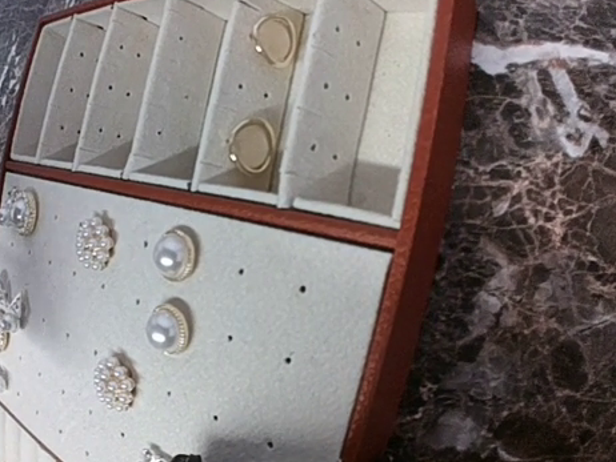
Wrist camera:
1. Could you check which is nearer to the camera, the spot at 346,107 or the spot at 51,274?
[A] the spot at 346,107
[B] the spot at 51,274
A
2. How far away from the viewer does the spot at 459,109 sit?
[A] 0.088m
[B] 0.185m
A
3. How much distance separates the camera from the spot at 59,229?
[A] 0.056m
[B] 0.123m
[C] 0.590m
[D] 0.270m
B
